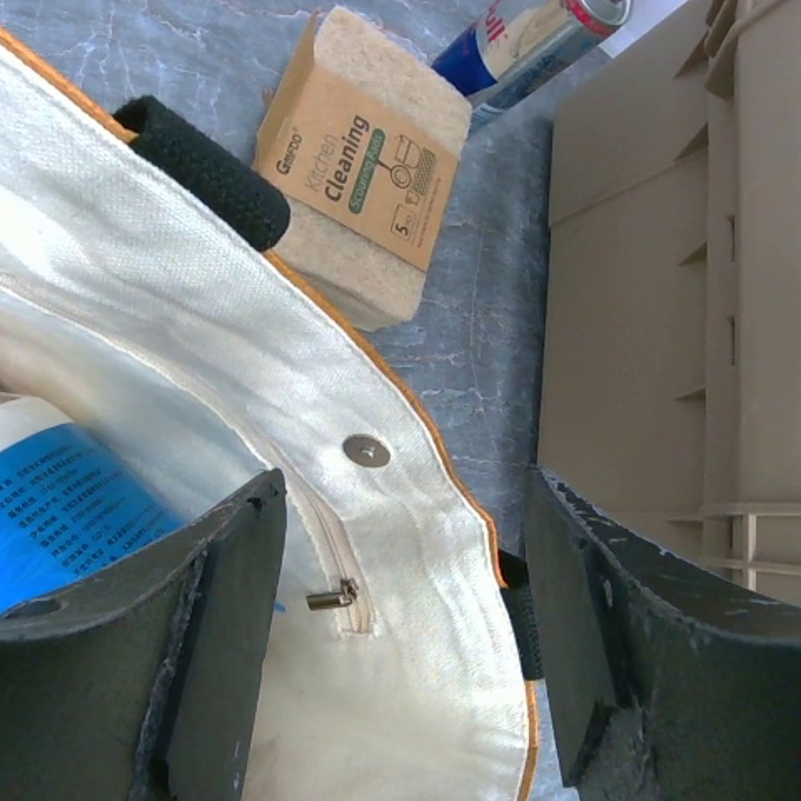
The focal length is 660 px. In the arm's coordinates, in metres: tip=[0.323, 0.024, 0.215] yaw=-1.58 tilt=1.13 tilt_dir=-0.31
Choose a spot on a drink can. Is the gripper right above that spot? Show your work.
Drink can: at (523, 42)
Going straight down, the gripper lands at: (188, 505)
Error right in the image ≈ 0.144 m
Error up in the image ≈ 0.252 m
Image right, in the arm's axes = (cos(yaw), sin(yaw)) = (cos(-1.58), sin(-1.58)) = (-0.009, -1.000)
Image up, in the arm's axes = (-sin(yaw), cos(yaw)) = (1.000, -0.009)
Move = error right × image right + error up × image up = 0.144 × (-0.009, -1.000) + 0.252 × (1.000, -0.009) = (0.251, -0.146) m
New position = tip + move = (0.323, 0.024) + (0.251, -0.146) = (0.574, -0.122) m
Length of the move = √(0.251² + (-0.146)²) = 0.290 m
Lined up (within 0.02 m)? 0.290 ≥ 0.02, so no
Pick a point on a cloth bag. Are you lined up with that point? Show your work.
Cloth bag: at (89, 284)
Going straight down, the gripper lands at: (188, 505)
Error right in the image ≈ -0.066 m
Error up in the image ≈ 0.044 m
Image right, in the arm's axes = (cos(yaw), sin(yaw)) = (cos(-1.58), sin(-1.58)) = (-0.009, -1.000)
Image up, in the arm's axes = (-sin(yaw), cos(yaw)) = (1.000, -0.009)
Move = error right × image right + error up × image up = -0.066 × (-0.009, -1.000) + 0.044 × (1.000, -0.009) = (0.045, 0.066) m
New position = tip + move = (0.323, 0.024) + (0.045, 0.066) = (0.368, 0.090) m
Length of the move = √(0.045² + 0.066²) = 0.080 m
Lined up (within 0.02 m)? 0.080 ≥ 0.02, so no
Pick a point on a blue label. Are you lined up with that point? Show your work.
Blue label: at (52, 509)
Going straight down, the gripper lands at: (188, 505)
Error right in the image ≈ -0.066 m
Error up in the image ≈ -0.004 m
Image right, in the arm's axes = (cos(yaw), sin(yaw)) = (cos(-1.58), sin(-1.58)) = (-0.009, -1.000)
Image up, in the arm's axes = (-sin(yaw), cos(yaw)) = (1.000, -0.009)
Move = error right × image right + error up × image up = -0.066 × (-0.009, -1.000) + (-0.004) × (1.000, -0.009) = (-0.003, 0.066) m
New position = tip + move = (0.323, 0.024) + (-0.003, 0.066) = (0.320, 0.090) m
Length of the move = √((-0.003)² + 0.066²) = 0.066 m
Lined up (within 0.02 m)? 0.066 ≥ 0.02, so no
